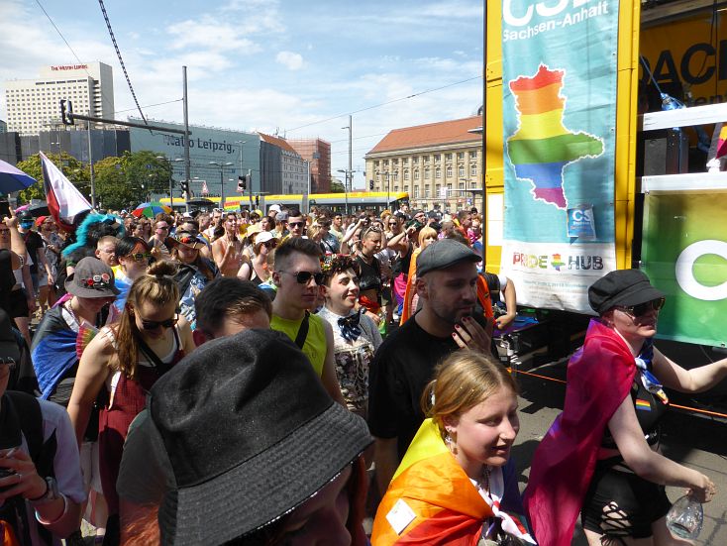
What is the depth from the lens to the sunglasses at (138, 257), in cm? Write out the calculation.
Opposite edges: (128, 257), (151, 256)
Actual size parallel to the image plane ≈ 13.8 cm
Apparent size = √((151 − 128)² + (257 − 256)²) = 23 px
Focal length ≈ 500 px
Depth = focal length × actual size / apparent size = 500 × 13.8 / 23 = 300.0 cm
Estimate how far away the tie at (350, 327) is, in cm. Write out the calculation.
Opposite edges: (350, 314), (350, 342)
Actual size parallel to the image plane ≈ 11.7 cm
Apparent size = 342 − 314 = 28 px
Depth = focal length × actual size / apparent size = 500 × 11.7 / 28 = 208.9 cm
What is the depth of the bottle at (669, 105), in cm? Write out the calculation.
Opposite edges: (671, 95), (671, 129)
Actual size parallel to the image plane ≈ 25.6 cm
Apparent size = 129 − 95 = 34 px
Depth = focal length × actual size / apparent size = 500 × 25.6 / 34 = 376.5 cm
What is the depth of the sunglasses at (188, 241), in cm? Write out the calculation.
Opposite edges: (177, 239), (200, 242)
Actual size parallel to the image plane ≈ 17.3 cm
Apparent size = √((200 − 177)² + (242 − 239)²) = 23 px
Depth = focal length × actual size / apparent size = 500 × 17.3 / 23 = 376.1 cm
